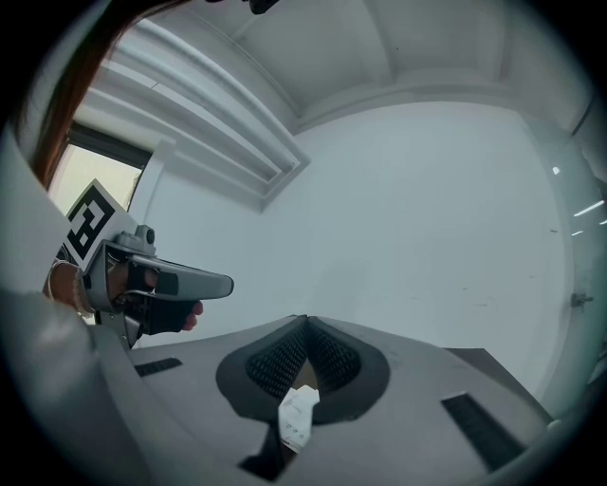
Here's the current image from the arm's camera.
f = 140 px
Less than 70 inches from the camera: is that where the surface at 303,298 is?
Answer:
yes
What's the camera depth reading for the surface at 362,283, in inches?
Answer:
around 33.3 inches
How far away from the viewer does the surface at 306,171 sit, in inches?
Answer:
around 52.7 inches
